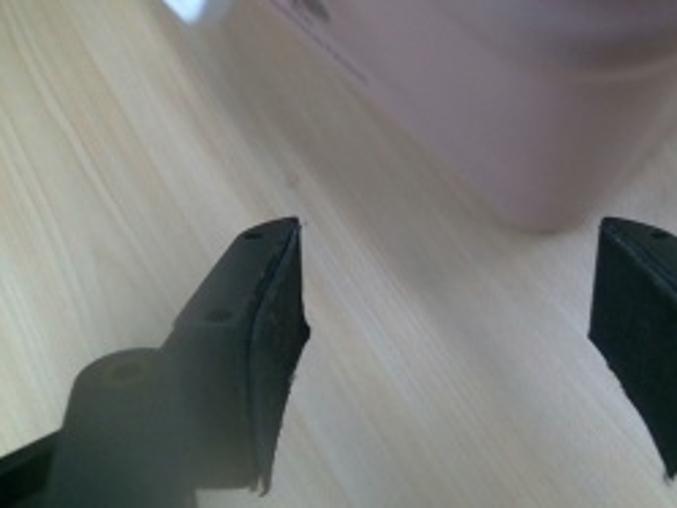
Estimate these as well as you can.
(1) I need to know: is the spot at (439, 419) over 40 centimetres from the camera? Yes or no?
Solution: no
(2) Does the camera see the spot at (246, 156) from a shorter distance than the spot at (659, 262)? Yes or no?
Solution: no
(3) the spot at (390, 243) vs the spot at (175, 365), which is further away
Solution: spot at (390, 243)
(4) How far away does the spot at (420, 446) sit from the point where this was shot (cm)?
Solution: 19.7
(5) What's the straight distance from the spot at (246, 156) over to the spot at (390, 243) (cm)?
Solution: 6.9
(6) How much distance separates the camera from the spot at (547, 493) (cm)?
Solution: 18.4
